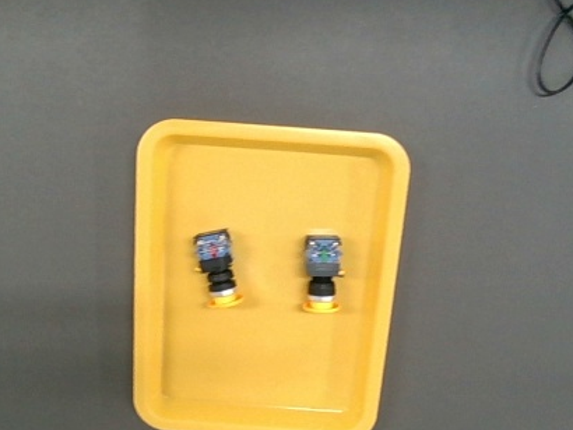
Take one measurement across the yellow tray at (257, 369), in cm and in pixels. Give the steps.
Physical size ≈ 26.5 cm
Edge pixels: (135, 272), (393, 291)
Size in the image = √((393 − 135)² + (291 − 272)²) = 259 px
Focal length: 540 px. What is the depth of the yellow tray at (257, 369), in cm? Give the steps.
Distance = focal length × physical size ÷ size in the image = 540 × 26.5 ÷ 259 = 55.3 cm
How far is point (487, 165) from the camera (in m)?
0.542
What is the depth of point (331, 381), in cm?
60.1
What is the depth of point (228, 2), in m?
0.513
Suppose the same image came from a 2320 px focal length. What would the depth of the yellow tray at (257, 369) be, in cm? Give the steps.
Distance = focal length × physical size ÷ size in the image = 2320 × 26.5 ÷ 259 = 237.4 cm
